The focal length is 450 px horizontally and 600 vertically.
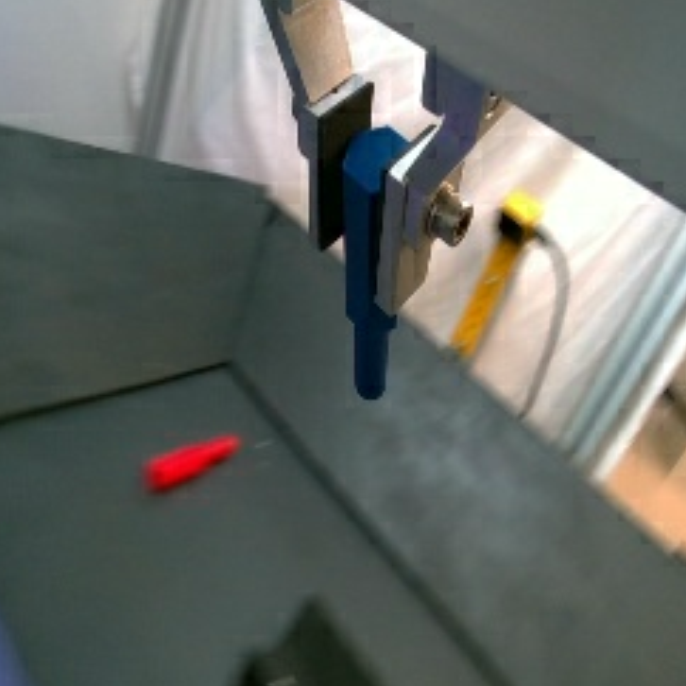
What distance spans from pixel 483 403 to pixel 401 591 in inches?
7.85

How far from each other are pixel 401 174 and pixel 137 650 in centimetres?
33.3

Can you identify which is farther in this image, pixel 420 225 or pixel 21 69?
pixel 21 69

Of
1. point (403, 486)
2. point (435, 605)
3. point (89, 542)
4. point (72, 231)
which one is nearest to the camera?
point (89, 542)

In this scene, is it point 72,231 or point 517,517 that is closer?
point 72,231

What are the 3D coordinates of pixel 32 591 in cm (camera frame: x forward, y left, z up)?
(31.5, 22.5, -13.5)

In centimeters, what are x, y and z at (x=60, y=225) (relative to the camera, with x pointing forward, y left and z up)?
(44.0, 28.5, 8.9)

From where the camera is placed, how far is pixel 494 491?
20.51 inches

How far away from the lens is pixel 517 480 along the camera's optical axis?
0.522m

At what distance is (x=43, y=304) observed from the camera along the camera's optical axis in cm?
42.6

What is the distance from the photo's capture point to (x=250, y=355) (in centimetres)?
62.7

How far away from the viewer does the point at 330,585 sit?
44.4 cm

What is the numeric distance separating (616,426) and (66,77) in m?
0.984

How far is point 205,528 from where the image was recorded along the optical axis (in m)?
0.422

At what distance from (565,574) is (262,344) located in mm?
429

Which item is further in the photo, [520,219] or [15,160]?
[520,219]

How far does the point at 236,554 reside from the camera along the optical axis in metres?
0.419

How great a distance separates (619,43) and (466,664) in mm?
489

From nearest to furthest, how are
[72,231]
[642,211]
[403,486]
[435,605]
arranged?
[72,231]
[435,605]
[403,486]
[642,211]

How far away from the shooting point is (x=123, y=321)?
49.3 centimetres

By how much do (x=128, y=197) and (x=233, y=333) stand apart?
0.658 feet

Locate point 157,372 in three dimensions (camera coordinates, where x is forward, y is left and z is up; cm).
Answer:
(52.9, 22.3, -2.7)

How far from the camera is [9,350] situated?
0.400m
